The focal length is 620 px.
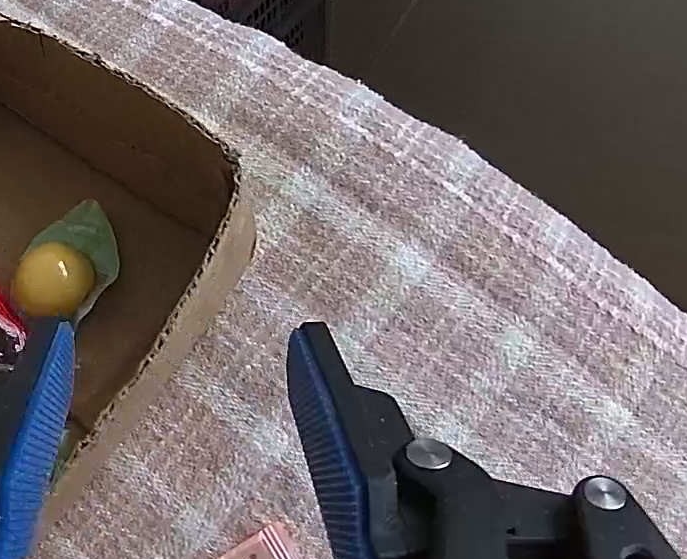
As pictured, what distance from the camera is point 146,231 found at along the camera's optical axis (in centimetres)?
21.2

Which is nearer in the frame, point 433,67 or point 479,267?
point 479,267

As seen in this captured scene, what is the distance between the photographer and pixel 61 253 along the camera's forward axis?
0.620 feet

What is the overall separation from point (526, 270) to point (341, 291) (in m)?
0.07

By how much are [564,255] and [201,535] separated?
0.16m

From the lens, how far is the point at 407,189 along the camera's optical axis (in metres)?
0.23

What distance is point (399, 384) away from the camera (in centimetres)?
20.8

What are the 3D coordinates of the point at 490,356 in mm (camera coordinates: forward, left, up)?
(213, -53, -28)

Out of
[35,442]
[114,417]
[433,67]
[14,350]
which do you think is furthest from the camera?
[433,67]

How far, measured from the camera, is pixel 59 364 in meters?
0.10

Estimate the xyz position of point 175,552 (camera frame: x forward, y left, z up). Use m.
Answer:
(0.187, 0.050, -0.093)

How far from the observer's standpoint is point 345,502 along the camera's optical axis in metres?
0.08

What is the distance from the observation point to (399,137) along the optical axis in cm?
23.3

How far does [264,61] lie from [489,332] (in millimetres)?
138

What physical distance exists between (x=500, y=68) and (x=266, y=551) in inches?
24.36

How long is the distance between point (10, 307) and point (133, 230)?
0.173 feet

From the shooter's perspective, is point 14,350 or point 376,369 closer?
point 14,350

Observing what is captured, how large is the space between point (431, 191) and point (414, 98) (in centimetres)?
62.8

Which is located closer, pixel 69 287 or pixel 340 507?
pixel 340 507

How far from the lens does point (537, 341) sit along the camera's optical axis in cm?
21.6

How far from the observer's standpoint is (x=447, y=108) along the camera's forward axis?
788 mm

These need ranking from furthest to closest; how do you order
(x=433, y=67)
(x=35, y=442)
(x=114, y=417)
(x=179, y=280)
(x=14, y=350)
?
(x=433, y=67) → (x=179, y=280) → (x=14, y=350) → (x=114, y=417) → (x=35, y=442)

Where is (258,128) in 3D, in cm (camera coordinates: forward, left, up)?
(23.0, 3.2, 5.8)
